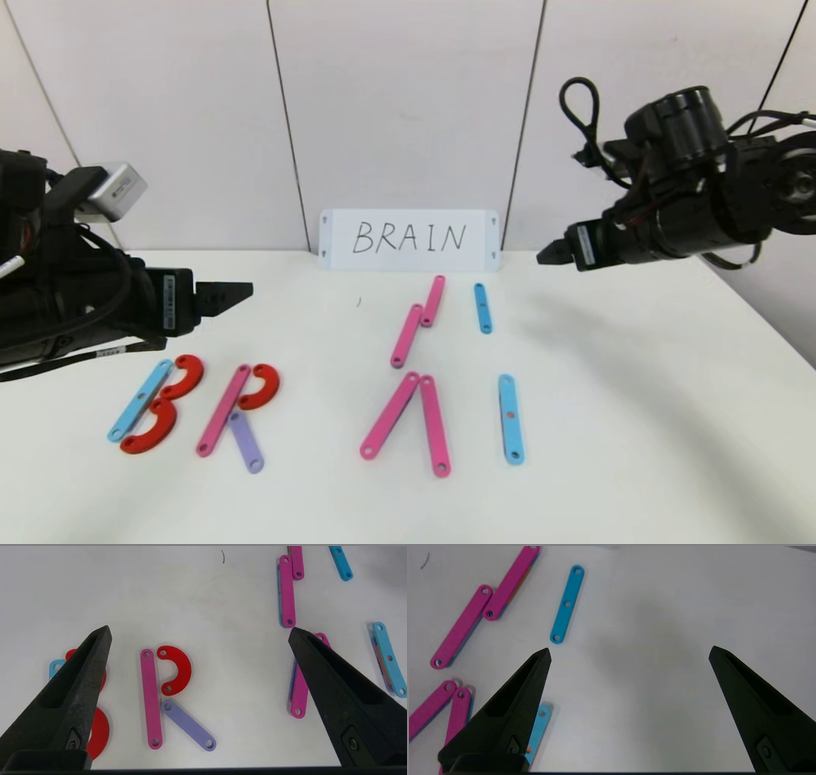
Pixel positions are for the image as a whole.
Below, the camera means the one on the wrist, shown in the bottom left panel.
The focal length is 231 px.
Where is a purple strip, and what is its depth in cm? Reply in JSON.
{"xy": [187, 725], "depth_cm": 29.6}
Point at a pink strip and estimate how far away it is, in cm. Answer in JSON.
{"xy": [151, 698], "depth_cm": 30.1}
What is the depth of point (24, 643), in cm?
31.3
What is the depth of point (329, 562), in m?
0.408
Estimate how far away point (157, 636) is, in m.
0.334
